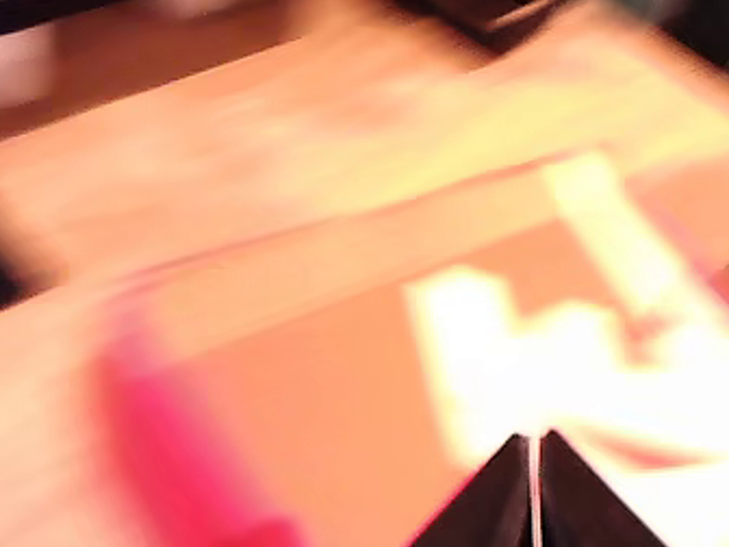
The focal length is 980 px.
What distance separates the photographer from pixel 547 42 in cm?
66.5

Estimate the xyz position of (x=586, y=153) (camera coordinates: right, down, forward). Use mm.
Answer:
(137, -75, 596)

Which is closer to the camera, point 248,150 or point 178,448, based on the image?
point 178,448

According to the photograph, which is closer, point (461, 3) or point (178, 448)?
point (178, 448)

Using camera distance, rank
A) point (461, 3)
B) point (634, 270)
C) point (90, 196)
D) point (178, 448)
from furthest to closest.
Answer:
point (461, 3)
point (90, 196)
point (634, 270)
point (178, 448)

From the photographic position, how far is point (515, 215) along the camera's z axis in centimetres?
38.3

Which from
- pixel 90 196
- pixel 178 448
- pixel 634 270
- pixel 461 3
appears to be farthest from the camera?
pixel 461 3

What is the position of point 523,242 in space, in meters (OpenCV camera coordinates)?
(0.061, -0.012, 0.372)

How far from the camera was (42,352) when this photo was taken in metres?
0.42

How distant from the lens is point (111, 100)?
0.52 m

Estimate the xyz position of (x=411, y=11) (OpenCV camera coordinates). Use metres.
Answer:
(0.030, -0.171, 0.641)

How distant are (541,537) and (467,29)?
0.54 m

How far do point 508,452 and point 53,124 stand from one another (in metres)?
0.42

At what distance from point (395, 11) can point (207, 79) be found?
15.2 centimetres

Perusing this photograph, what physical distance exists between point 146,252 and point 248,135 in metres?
0.10

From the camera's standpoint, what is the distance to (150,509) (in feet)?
1.21

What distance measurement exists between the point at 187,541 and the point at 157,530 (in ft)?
0.09

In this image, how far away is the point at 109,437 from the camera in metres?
0.40

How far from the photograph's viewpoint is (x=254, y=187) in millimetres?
509

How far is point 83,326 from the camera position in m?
0.43

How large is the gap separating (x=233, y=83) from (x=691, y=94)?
323 millimetres

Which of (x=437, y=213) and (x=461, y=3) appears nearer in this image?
(x=437, y=213)

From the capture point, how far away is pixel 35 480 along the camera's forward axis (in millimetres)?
389
